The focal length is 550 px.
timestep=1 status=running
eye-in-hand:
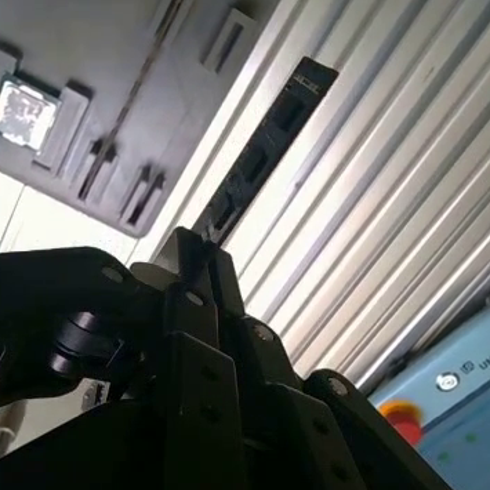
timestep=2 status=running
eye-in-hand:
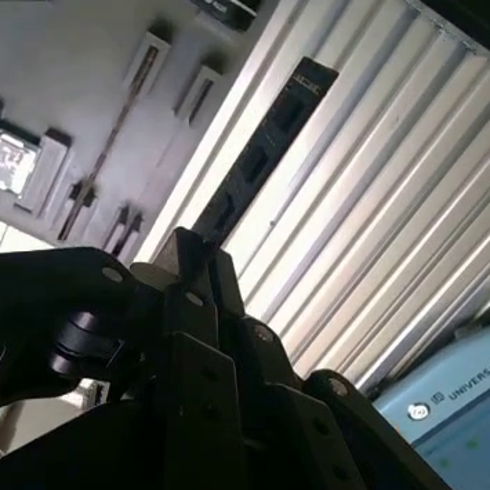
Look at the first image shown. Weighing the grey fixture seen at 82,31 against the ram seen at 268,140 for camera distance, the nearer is the ram.
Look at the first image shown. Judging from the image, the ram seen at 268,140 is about 5.3 cm long.
